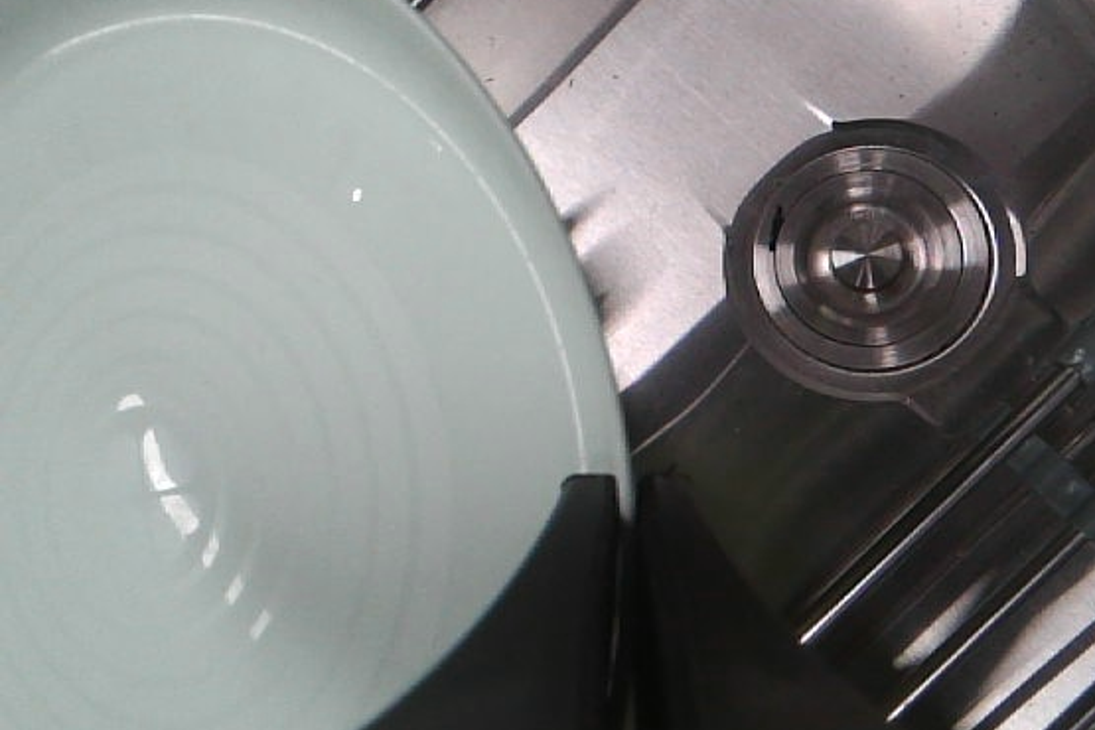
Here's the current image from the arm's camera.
1. Tell me if the round drain is wider than 80 mm.
Yes.
2. In this picture, how far from the camera is the plate? No need to be exact.
Approx. 153 mm.
